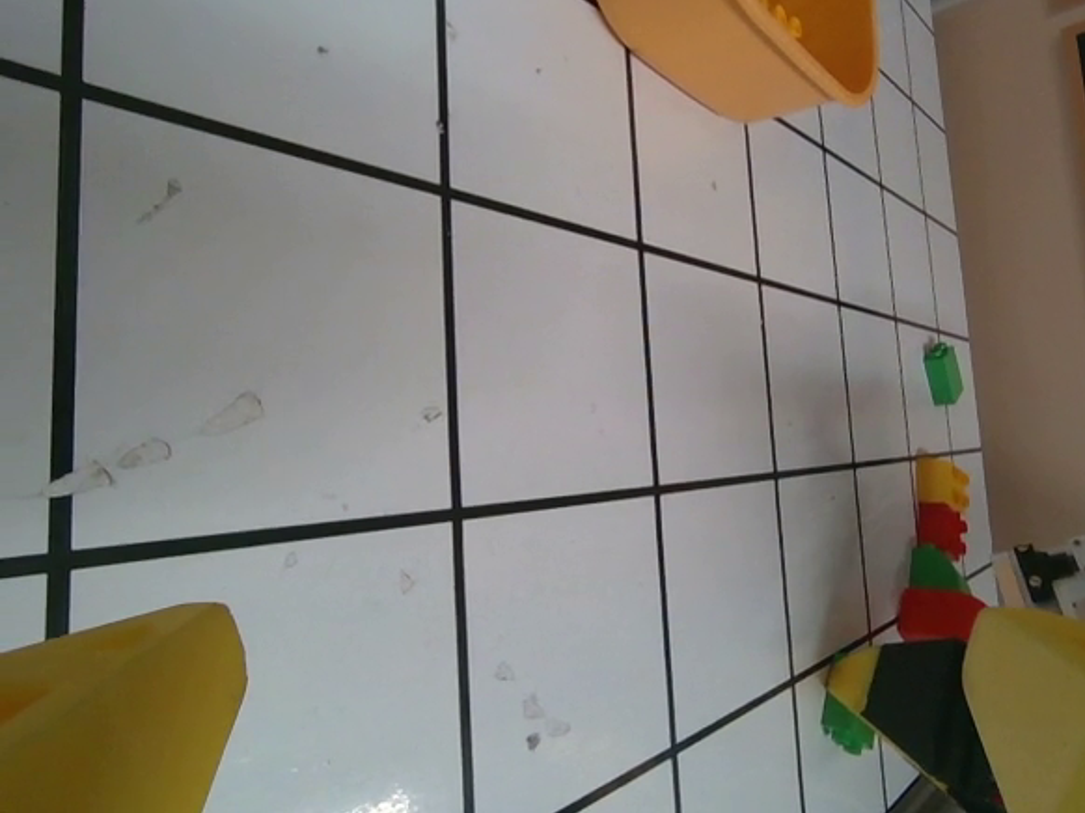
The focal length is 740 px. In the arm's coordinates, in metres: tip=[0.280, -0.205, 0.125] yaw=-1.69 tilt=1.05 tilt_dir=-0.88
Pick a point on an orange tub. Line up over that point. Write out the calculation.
Orange tub: pixel (677, 0)
Spot straight below the gripper: (214, 595)
Error right in the picture ≈ 0.127 m
Error up in the picture ≈ 0.212 m
Picture right, in the arm's axes = (cos(yaw), sin(yaw)) = (cos(-1.69), sin(-1.69)) = (-0.119, -0.993)
Picture up, in the arm's axes = (-sin(yaw), cos(yaw)) = (0.993, -0.119)
Move = error right * picture right + error up * picture up = 0.127 * (-0.119, -0.993) + 0.212 * (0.993, -0.119) = (0.195, -0.151) m
Target = tip + move = (0.280, -0.205) + (0.195, -0.151) = (0.475, -0.356) m
Distance to move = sqrt(0.195^2 + (-0.151)^2) = 0.247 m
Already lined up (within 0.02 m)? 0.247 >= 0.02, so no
